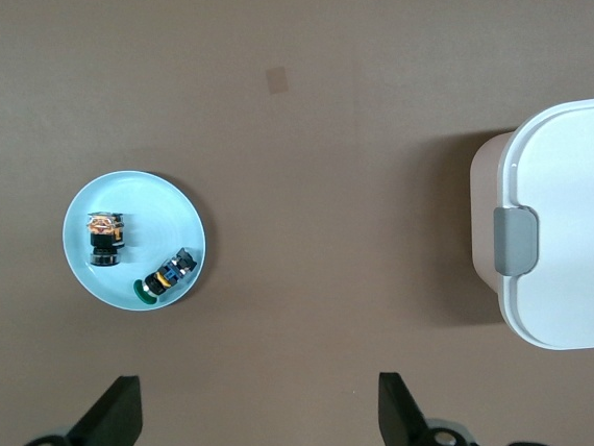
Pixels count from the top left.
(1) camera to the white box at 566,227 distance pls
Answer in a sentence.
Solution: The distance from the camera to the white box at 566,227 comes out to 0.372 m.
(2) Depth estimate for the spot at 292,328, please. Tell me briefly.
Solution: The spot at 292,328 is at a depth of 0.553 m.
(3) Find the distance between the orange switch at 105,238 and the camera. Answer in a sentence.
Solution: Looking through the camera, the orange switch at 105,238 is about 0.497 m away.
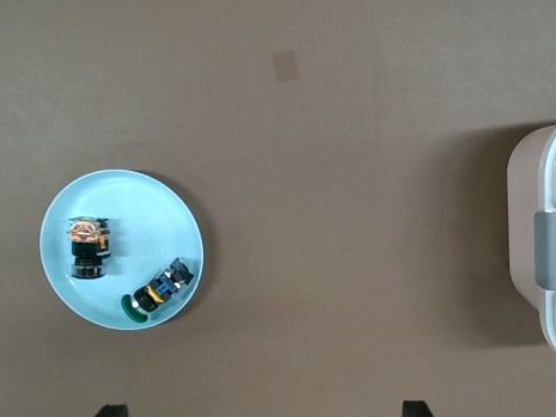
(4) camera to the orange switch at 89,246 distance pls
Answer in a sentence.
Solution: The distance from the camera to the orange switch at 89,246 comes out to 0.511 m.
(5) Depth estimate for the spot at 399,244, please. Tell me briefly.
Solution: The spot at 399,244 is at a depth of 0.521 m.
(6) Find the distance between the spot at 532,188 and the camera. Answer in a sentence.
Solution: Looking through the camera, the spot at 532,188 is about 0.396 m away.
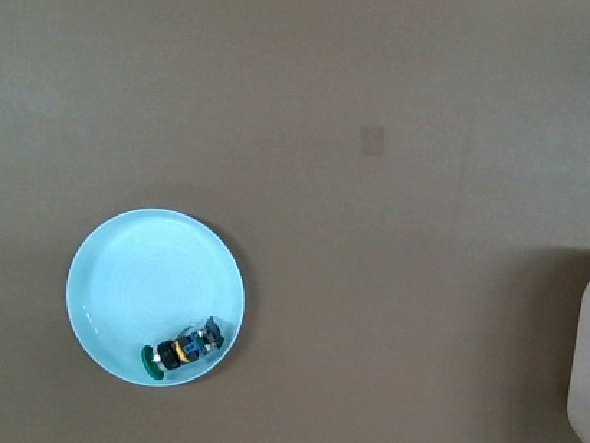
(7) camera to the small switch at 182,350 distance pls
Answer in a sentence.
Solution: The distance from the camera to the small switch at 182,350 comes out to 0.549 m.
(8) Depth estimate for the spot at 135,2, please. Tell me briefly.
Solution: The spot at 135,2 is at a depth of 0.575 m.
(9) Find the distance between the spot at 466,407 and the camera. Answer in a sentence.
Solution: Looking through the camera, the spot at 466,407 is about 0.572 m away.
